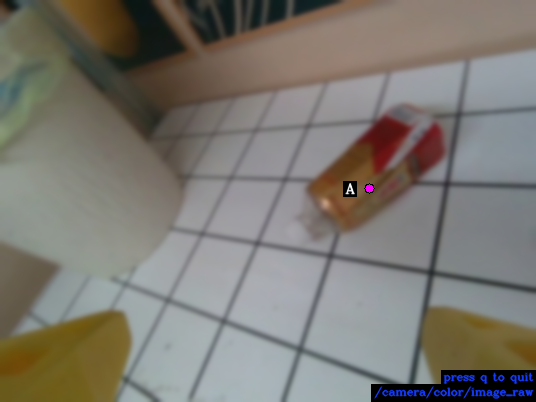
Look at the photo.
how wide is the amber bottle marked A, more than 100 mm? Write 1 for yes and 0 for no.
0

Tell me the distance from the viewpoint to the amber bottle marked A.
321 mm.

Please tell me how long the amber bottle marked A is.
179 mm.

